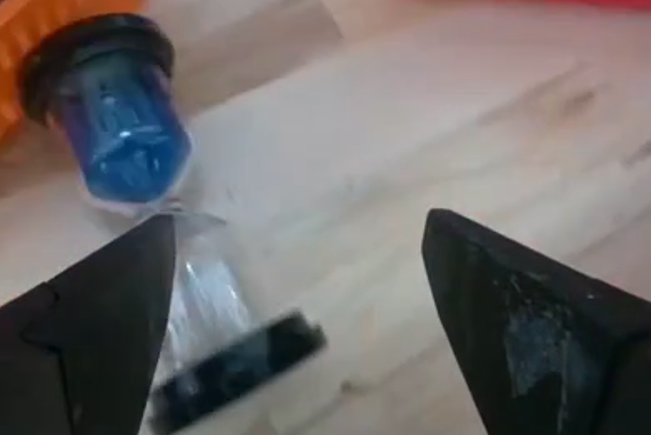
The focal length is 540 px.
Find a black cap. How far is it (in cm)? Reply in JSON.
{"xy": [114, 32], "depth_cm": 14.6}
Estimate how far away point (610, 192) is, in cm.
18.0
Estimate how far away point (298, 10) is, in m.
0.200
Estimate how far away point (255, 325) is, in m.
0.156
